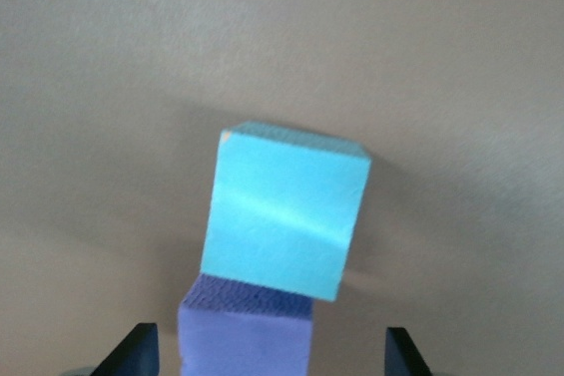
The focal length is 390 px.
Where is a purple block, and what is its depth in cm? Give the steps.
Position in the image: (244, 366)
Edges: (179, 345), (308, 359)
Apparent size = sqrt((308 - 179)**2 + (359 - 345)**2) = 130 px
True size ~ 5.9 cm
Distance from the camera = focal length * true size / apparent size = 390 * 5.9 / 130 = 17.7 cm
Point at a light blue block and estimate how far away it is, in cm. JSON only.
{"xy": [284, 211], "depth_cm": 15.5}
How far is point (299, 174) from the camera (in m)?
0.151
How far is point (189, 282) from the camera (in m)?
0.231
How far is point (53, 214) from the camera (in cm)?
22.4
